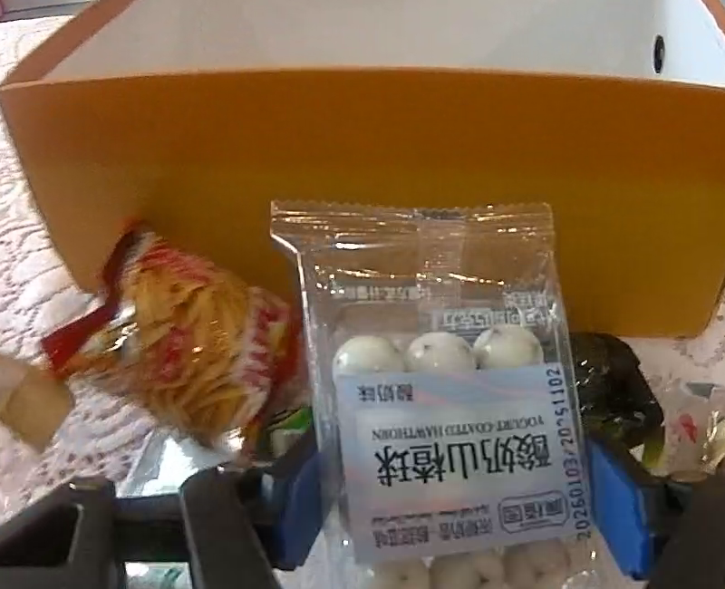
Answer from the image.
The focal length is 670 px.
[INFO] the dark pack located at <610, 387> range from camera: 22.7 cm
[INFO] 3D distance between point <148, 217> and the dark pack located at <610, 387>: 19.2 cm
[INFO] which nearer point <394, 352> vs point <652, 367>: point <394, 352>
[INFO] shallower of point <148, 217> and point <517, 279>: point <517, 279>
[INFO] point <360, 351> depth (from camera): 13.4 cm
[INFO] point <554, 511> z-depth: 12.0 cm
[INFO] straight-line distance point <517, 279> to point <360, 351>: 3.8 cm
